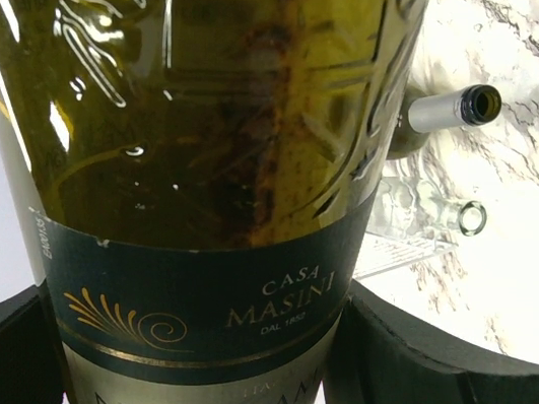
distance from fingertips to the bottle @ 193,89 (cm)	10.0
